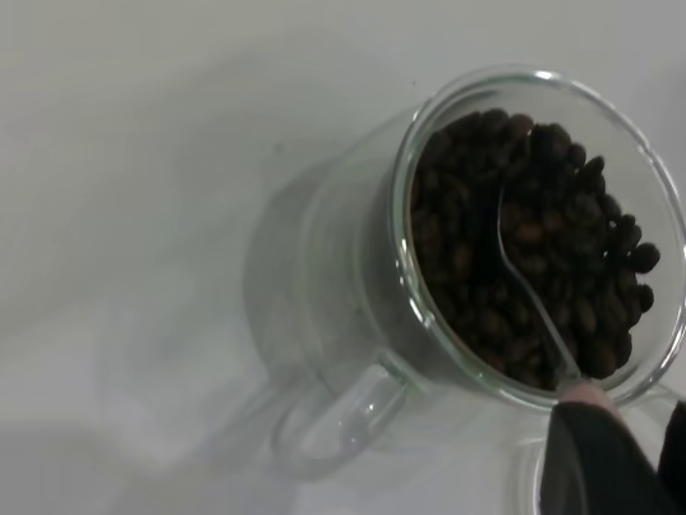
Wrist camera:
Question: The beans located at 477,251 or the spot at pixel 284,197, which one's closer?
Answer: The beans located at 477,251.

Question: The spot at pixel 644,449 or the spoon located at 552,335, which one's closer?
Answer: The spot at pixel 644,449.

Question: The spot at pixel 114,8 or the spot at pixel 487,219, which one's closer?
Answer: The spot at pixel 487,219.

Question: Estimate depth: the spot at pixel 127,160.
Answer: 9.6 inches.

Question: How far is the spot at pixel 56,9 from me, looking through this camera?
Answer: 9.8 inches.

Question: Distance of the spot at pixel 248,36 from the lens?
Answer: 10.7 inches.

